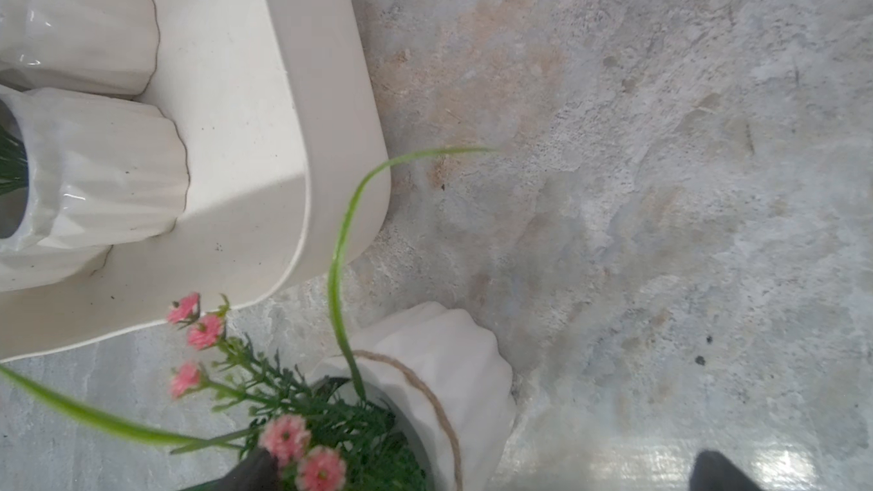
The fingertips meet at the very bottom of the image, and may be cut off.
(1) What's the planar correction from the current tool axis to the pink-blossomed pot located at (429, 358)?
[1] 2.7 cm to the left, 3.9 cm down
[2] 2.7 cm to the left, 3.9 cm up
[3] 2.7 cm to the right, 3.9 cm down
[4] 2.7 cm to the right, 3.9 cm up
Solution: 1
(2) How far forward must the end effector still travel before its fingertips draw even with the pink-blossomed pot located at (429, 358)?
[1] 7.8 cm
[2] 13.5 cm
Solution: 1
